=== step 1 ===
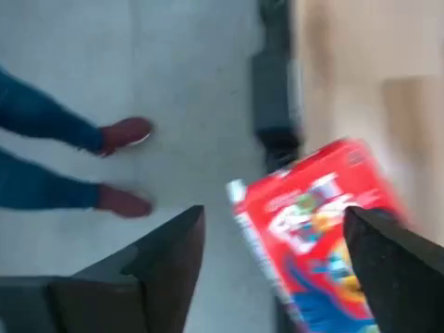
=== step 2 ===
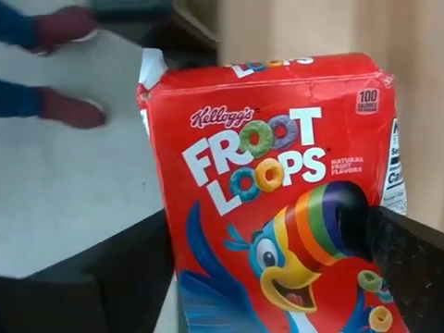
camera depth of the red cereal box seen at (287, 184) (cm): 9
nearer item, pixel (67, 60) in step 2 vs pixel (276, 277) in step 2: pixel (276, 277) in step 2
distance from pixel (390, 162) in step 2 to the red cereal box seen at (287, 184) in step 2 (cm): 3
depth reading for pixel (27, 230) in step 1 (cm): 121
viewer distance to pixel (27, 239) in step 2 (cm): 108
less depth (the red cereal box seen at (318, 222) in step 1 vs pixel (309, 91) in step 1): red cereal box seen at (318, 222) in step 1
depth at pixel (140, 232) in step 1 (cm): 108
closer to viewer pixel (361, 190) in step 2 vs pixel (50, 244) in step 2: pixel (361, 190) in step 2
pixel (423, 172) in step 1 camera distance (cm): 17
